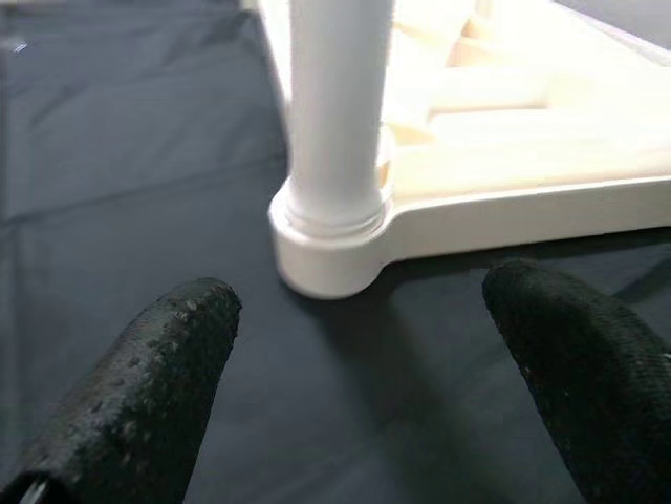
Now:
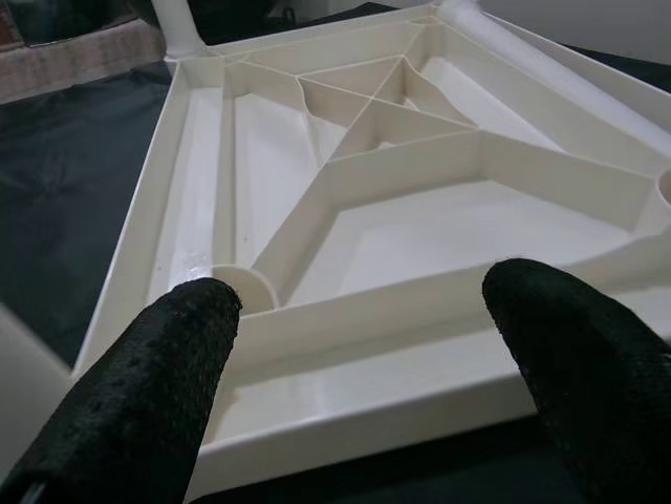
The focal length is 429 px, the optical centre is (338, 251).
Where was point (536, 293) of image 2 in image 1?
on the gripper
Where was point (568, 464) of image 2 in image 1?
on the gripper
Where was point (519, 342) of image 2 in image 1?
on the gripper
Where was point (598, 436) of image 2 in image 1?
on the gripper
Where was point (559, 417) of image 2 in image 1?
on the gripper
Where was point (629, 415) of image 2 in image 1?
on the gripper
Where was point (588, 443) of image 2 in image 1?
on the gripper
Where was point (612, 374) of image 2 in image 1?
on the gripper
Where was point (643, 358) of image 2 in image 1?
on the gripper
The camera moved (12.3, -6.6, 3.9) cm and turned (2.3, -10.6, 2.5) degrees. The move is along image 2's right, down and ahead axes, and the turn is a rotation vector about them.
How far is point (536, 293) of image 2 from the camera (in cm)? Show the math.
Match in image 1: it moves with the camera, so can't triangulate
Depth ≈ 8.3 cm
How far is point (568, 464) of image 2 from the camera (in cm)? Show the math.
Match in image 1: it moves with the camera, so can't triangulate
Depth ≈ 7.2 cm
